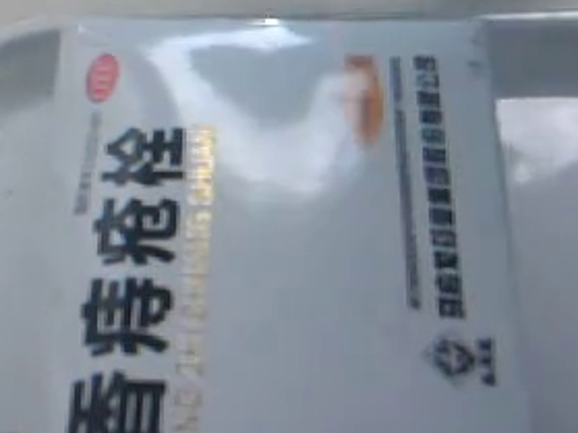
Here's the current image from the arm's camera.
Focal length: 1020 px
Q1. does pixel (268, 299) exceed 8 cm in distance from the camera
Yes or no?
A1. Yes.

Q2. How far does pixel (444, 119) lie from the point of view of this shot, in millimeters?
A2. Approximately 117 mm.

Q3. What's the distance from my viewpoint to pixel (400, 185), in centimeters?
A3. Approximately 11.3 cm.

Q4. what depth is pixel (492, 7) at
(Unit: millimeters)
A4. Approximately 268 mm.

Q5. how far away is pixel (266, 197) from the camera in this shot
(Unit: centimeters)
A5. Approximately 11.1 cm.

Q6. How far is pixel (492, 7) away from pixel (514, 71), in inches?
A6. Approximately 1.0 in.

